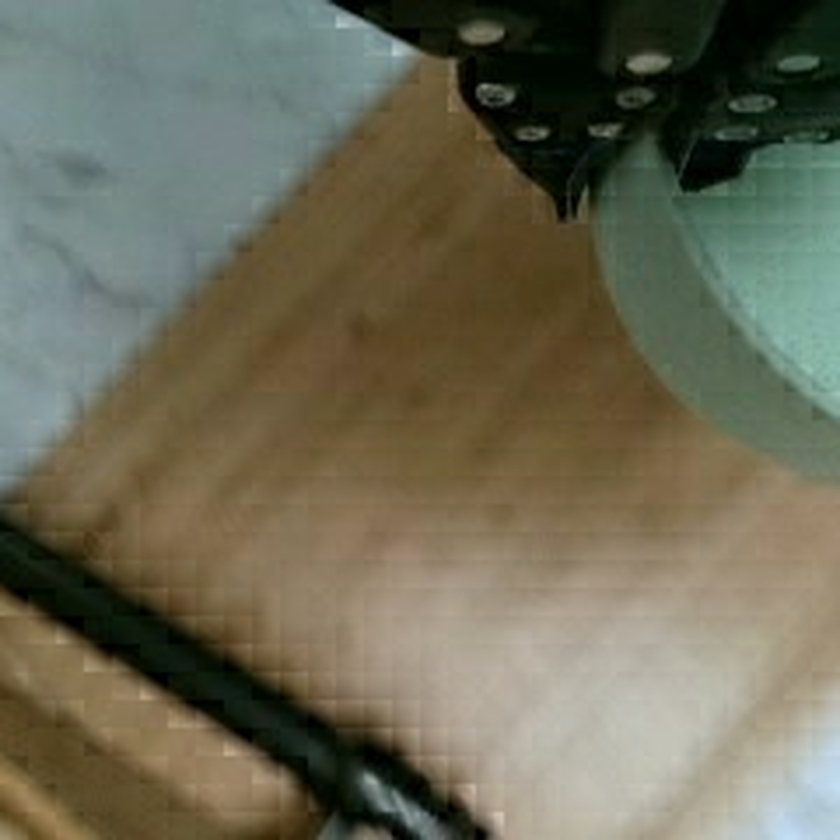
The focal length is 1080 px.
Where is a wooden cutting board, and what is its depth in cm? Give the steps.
Location: (390, 474)
Edge pixels: (214, 280), (787, 751)
Apparent size = √((787 - 214)² + (751 - 280)²) = 742 px
Actual size ≈ 28.3 cm
Distance from the camera = focal length · actual size / apparent size = 1080 · 28.3 / 742 = 41.2 cm
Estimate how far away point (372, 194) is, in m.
0.439
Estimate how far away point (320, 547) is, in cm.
41.5
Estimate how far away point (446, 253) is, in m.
0.433
